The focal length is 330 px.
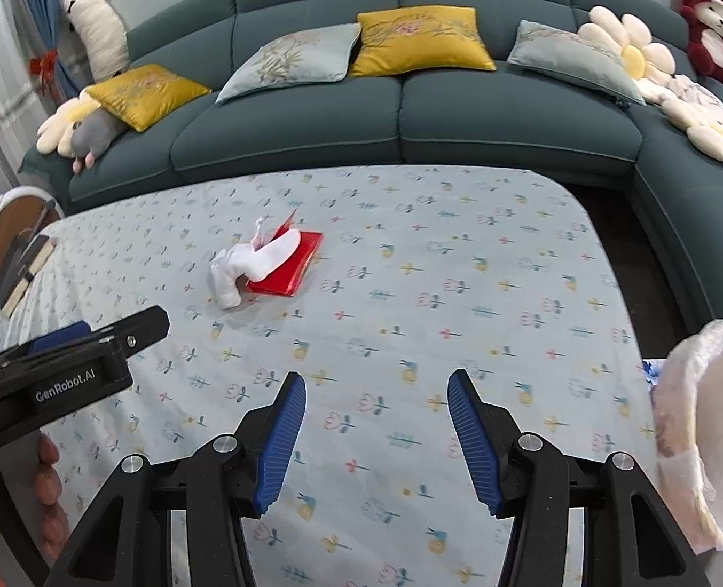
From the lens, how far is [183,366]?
29.2 cm

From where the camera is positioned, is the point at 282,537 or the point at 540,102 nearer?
the point at 282,537

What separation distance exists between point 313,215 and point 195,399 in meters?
0.251

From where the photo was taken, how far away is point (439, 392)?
0.811 feet

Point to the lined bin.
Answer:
(722, 435)

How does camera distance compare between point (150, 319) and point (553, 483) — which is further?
point (150, 319)

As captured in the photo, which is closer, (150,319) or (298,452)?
(150,319)

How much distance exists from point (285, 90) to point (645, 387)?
102.8 centimetres

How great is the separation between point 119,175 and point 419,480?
125.4cm

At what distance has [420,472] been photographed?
212 mm

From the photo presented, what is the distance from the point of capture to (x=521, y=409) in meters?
0.227

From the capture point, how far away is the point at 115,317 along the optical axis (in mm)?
345

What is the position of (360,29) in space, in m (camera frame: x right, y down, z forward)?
(-0.017, -0.935, 0.899)

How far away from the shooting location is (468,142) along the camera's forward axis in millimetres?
718

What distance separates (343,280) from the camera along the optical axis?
1.079 ft

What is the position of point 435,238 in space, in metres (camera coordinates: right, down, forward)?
(0.079, -0.059, 0.347)

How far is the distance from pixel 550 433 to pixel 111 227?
0.710 m

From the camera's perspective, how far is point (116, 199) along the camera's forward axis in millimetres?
953
